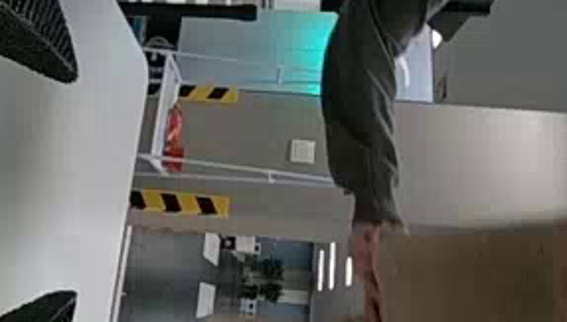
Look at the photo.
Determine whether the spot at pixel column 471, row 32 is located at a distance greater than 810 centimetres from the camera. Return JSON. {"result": false}
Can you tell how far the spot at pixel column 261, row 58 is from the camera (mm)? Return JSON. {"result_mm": 2530}
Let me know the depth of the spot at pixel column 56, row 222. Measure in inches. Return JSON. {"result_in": 17.2}
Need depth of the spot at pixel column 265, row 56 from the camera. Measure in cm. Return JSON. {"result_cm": 253.9}
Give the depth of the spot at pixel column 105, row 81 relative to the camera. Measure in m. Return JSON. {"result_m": 0.545}
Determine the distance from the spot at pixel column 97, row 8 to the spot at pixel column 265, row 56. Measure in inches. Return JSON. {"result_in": 81.8}
